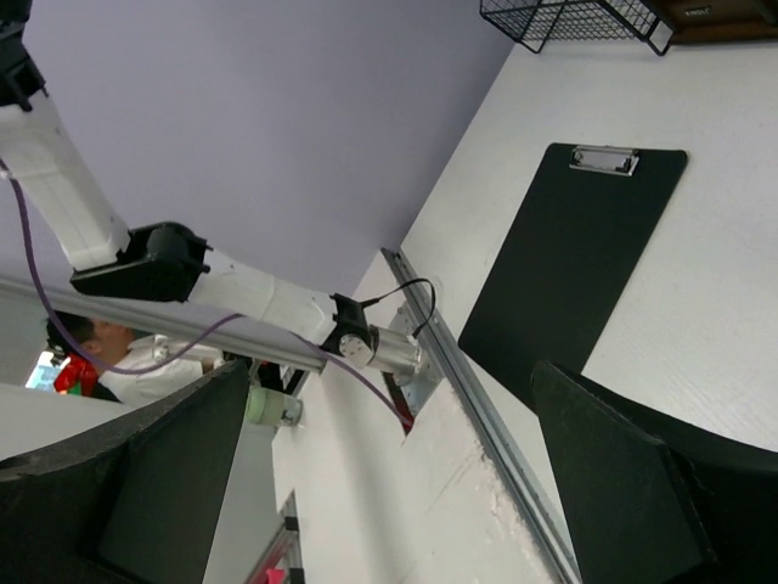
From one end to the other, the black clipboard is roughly 30.4cm.
